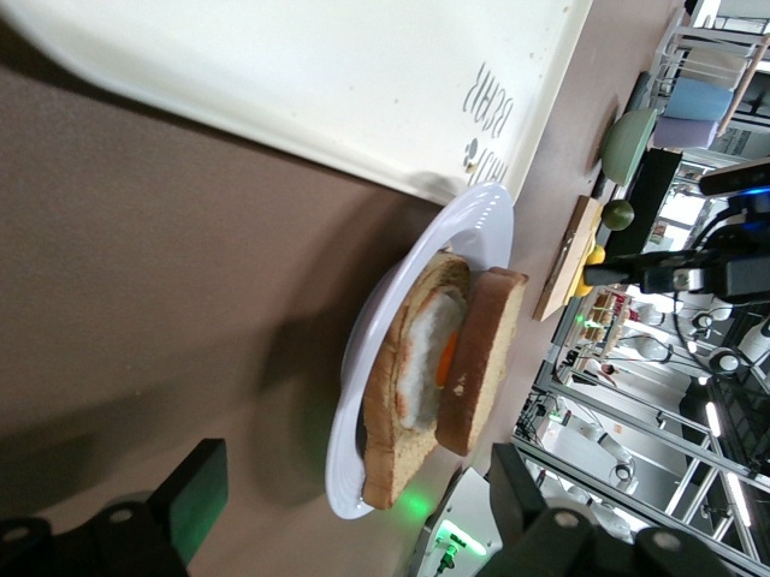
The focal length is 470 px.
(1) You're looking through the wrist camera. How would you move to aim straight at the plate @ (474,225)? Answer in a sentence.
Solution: The horizontal and vertical correction to target the plate @ (474,225) is 6.2 cm to the right and 9.3 cm up.
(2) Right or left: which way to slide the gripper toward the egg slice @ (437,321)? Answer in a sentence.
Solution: To reach the egg slice @ (437,321), the hand has to go right.
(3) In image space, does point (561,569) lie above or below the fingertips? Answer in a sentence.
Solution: Point (561,569) appears below the fingertips in the image.
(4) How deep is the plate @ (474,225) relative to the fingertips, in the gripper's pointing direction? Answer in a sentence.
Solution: The approach depth from the fingertips to the plate @ (474,225) is about 12.7 cm.
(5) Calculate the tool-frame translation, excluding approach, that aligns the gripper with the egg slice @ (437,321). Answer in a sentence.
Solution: Aligning the claw with the egg slice @ (437,321) in the tool frame takes 3.8 cm to the right and 3.7 cm up.
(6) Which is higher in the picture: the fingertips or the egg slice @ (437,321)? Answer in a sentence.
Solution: In the picture, the egg slice @ (437,321) appears higher than the fingertips.
